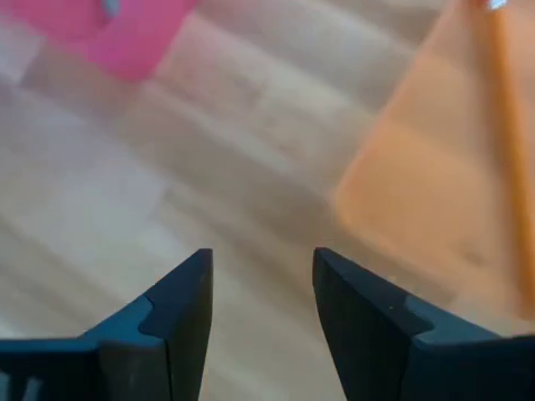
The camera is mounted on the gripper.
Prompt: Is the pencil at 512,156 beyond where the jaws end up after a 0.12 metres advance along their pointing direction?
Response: No.

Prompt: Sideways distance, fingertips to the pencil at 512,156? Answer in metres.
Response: Right 0.14 metres.

